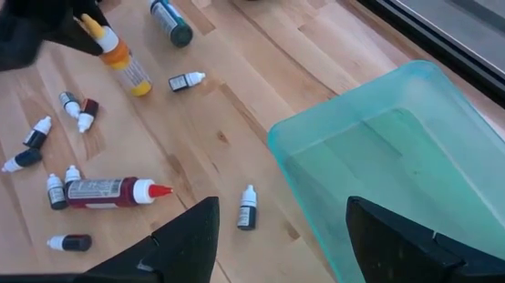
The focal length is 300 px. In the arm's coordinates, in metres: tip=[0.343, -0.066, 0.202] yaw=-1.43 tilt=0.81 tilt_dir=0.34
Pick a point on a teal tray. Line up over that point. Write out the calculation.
Teal tray: pixel (408, 164)
Spot straight below the gripper: (313, 267)
Gap right in the picture ≈ 0.111 m
Gap up in the picture ≈ 0.108 m
Picture right, in the arm's axes = (cos(yaw), sin(yaw)) = (cos(-1.43), sin(-1.43)) = (0.140, -0.990)
Picture up, in the arm's axes = (-sin(yaw), cos(yaw)) = (0.990, 0.140)
Move = gap right × picture right + gap up × picture up = 0.111 × (0.140, -0.990) + 0.108 × (0.990, 0.140) = (0.122, -0.095) m
Goal = tip + move = (0.343, -0.066) + (0.122, -0.095) = (0.465, -0.161) m
Distance to move = √(0.122² + (-0.095)²) = 0.155 m
Lined up to begin with (within 0.02 m)? 0.155 ≥ 0.02, so no
